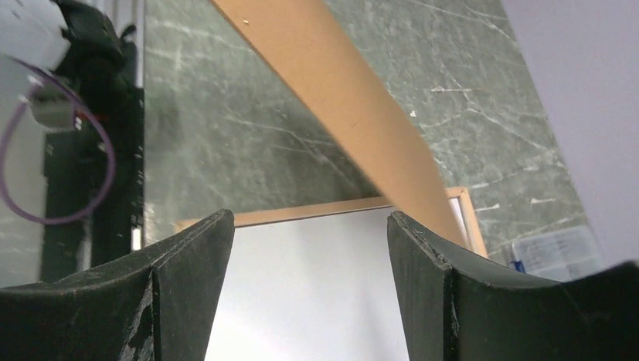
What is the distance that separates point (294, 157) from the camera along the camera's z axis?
521 mm

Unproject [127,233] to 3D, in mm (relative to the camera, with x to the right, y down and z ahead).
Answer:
(-258, 71, 448)

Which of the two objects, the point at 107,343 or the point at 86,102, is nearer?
the point at 107,343

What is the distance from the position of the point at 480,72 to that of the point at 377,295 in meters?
0.461

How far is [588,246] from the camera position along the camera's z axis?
19.86 inches

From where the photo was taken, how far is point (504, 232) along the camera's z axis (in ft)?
1.754

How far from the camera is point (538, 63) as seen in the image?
2.091 ft

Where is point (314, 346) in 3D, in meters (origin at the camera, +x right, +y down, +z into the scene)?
(-0.007, 0.219, 0.442)

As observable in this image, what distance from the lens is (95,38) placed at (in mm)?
378

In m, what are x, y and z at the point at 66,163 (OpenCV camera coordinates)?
(-0.349, -0.023, 0.461)

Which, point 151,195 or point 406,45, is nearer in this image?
point 151,195

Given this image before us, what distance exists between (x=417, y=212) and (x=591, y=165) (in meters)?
0.474

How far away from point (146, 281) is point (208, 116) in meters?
0.476

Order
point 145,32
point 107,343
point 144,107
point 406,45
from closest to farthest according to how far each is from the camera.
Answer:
point 107,343, point 144,107, point 145,32, point 406,45

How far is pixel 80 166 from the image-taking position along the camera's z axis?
1.519 feet

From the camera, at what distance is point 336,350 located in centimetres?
44.5

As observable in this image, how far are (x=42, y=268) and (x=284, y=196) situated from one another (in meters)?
0.318

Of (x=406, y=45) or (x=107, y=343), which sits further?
(x=406, y=45)

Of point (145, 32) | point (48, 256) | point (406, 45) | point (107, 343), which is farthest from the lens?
point (406, 45)

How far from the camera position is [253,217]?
0.471 m

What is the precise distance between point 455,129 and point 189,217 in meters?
0.456

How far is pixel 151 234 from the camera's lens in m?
0.455

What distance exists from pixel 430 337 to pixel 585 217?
637 millimetres
